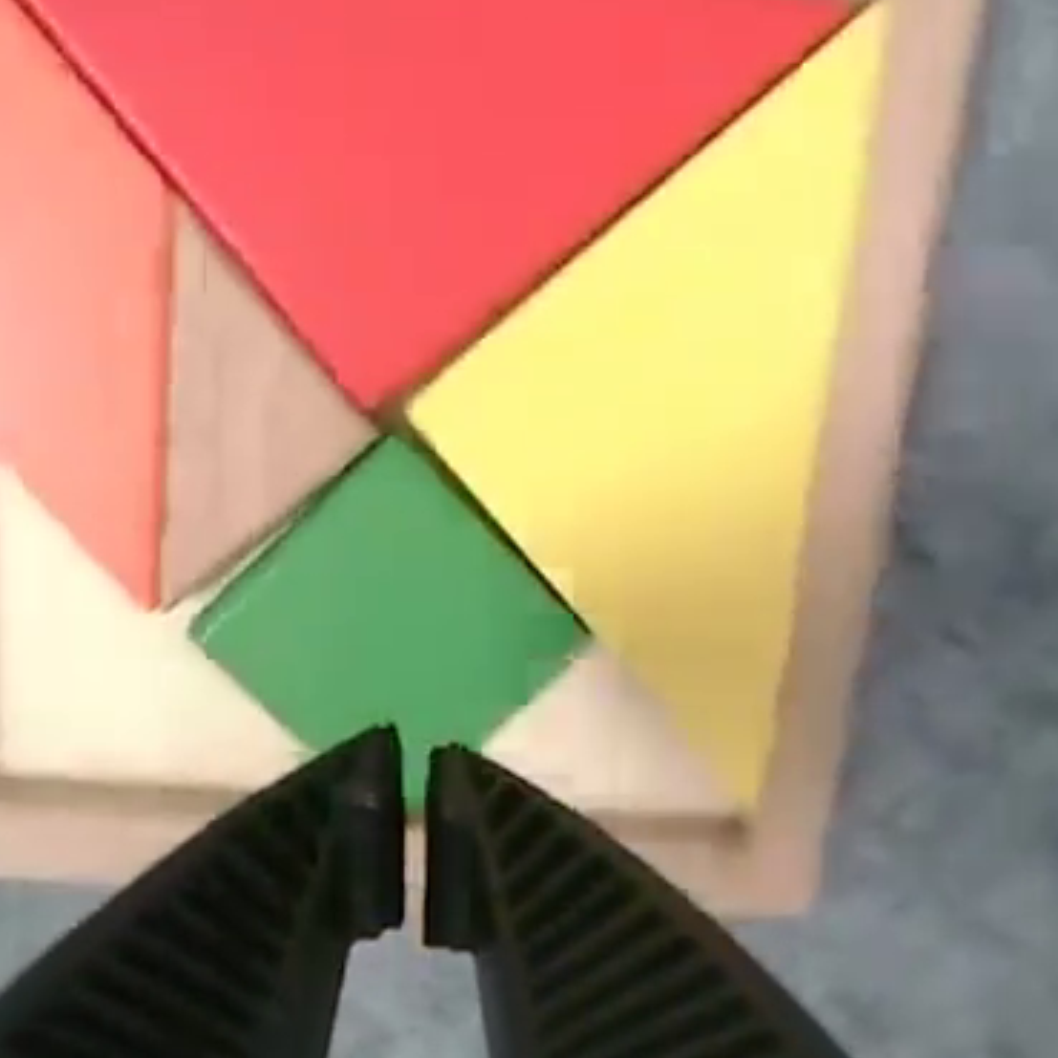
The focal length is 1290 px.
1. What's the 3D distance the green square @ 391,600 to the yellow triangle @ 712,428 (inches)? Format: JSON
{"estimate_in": 1.7}
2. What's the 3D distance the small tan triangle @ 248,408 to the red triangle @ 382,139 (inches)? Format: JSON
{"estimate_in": 1.3}
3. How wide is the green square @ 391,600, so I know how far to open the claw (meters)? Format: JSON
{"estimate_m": 0.036}
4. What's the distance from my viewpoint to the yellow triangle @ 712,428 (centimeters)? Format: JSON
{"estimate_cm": 15.2}
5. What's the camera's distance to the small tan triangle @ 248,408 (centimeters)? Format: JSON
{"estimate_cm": 14.8}
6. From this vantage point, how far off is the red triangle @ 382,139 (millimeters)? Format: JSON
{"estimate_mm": 140}
